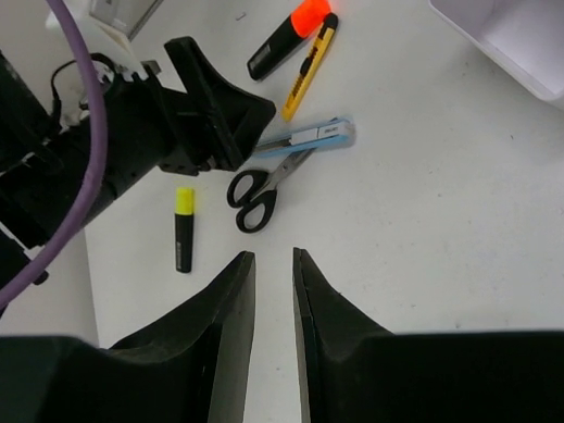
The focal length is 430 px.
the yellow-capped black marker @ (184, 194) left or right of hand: left
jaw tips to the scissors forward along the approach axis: 20.0 cm
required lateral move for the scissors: left
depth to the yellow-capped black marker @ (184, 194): 51.6 cm
